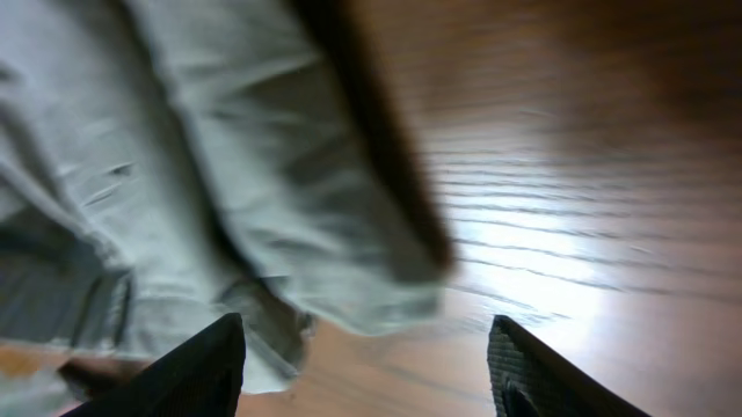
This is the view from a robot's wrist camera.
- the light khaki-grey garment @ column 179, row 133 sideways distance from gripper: Left by 7.5 cm
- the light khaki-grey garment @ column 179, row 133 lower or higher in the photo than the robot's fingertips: Higher
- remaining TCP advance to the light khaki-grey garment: 7.4 cm
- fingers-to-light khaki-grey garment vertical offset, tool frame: Up by 3.6 cm
